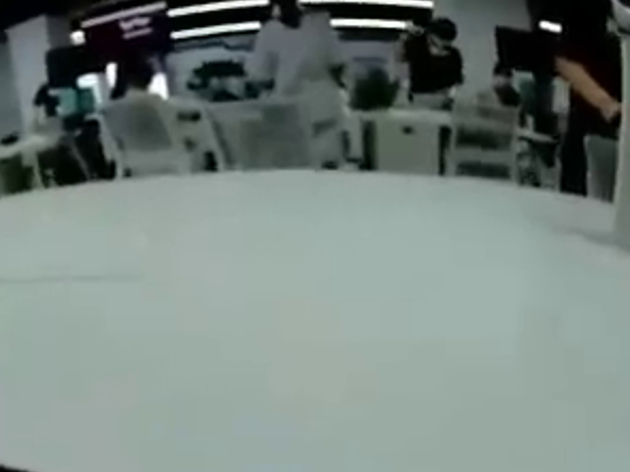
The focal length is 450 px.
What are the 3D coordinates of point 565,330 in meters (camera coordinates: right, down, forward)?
(0.271, 0.078, 0.420)

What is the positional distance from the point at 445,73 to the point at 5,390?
3.856 m

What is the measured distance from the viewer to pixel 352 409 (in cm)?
30.4

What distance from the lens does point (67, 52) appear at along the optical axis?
3439 mm

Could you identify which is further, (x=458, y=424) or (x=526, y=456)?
(x=458, y=424)

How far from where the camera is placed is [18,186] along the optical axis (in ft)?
12.281

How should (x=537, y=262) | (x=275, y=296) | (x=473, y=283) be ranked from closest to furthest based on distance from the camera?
(x=275, y=296)
(x=473, y=283)
(x=537, y=262)

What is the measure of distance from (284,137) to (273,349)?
4.641ft

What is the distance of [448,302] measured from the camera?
46.2 cm

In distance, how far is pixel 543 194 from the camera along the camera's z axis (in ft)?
3.250

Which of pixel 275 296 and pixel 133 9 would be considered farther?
pixel 133 9

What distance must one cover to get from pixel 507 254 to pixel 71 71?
4036mm

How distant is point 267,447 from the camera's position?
265 millimetres

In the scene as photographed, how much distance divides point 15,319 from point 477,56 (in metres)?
5.772

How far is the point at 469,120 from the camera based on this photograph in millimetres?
2838

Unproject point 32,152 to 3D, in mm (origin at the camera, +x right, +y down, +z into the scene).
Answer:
(-2434, -902, 3453)

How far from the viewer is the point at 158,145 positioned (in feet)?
6.754

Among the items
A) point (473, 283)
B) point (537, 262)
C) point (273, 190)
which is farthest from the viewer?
point (273, 190)

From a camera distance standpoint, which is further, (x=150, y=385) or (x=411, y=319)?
(x=411, y=319)

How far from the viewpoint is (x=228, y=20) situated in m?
5.396

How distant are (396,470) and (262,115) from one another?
1582 millimetres

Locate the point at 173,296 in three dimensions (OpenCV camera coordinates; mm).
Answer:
(-151, 64, 462)

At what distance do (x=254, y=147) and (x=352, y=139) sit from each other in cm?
118.8
